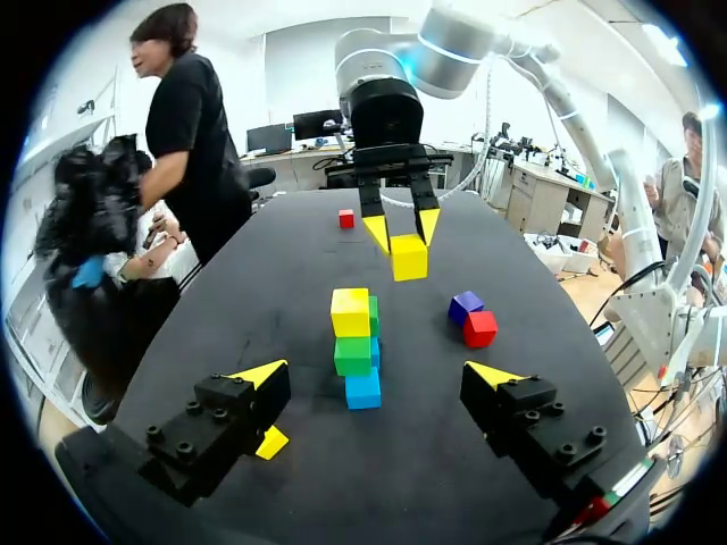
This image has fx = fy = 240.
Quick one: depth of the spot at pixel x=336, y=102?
about 250.4 centimeters
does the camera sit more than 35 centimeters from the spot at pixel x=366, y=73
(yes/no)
no
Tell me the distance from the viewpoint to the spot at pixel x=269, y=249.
about 44.7 centimeters
